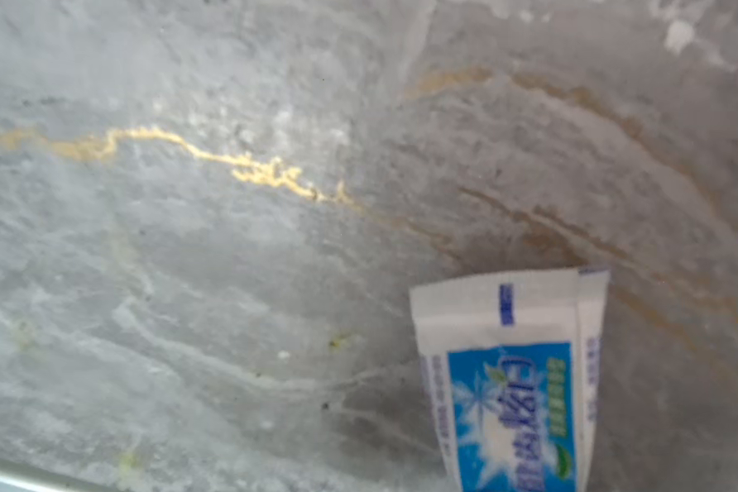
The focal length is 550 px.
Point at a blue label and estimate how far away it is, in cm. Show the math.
Location: (507, 384)
Edge pixels: (459, 464), (575, 454)
Size in pixels = sqrt((575 - 459)**2 + (464 - 454)**2) = 116 px
Real size ~ 1.7 cm
Distance = focal length * real size / size in pixels = 550 * 1.7 / 116 = 8.1 cm
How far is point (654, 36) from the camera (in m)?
0.074
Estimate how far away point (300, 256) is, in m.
0.093
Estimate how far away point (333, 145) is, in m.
0.084
